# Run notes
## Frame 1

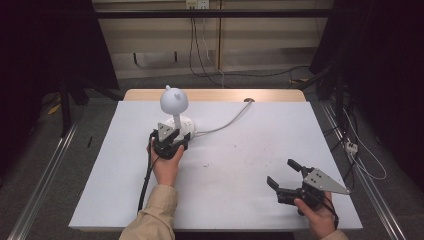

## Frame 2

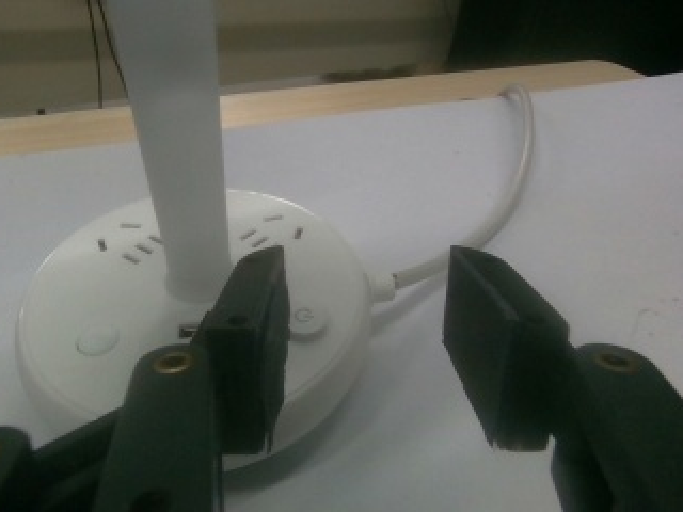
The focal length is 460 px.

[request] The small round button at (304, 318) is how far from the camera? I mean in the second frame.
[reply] 0.146 meters
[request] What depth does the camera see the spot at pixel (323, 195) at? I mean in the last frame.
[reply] 0.250 meters
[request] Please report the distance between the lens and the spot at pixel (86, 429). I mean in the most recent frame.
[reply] 0.066 meters
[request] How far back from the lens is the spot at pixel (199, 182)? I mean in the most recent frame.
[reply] 0.125 meters
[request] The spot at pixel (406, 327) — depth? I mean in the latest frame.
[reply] 0.187 meters
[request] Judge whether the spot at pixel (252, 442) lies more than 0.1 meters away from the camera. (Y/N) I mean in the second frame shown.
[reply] N
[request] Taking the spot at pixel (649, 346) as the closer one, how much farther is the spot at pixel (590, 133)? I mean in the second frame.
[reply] 0.152 meters
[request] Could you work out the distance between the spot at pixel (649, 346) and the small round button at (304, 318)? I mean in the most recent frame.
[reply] 0.147 meters
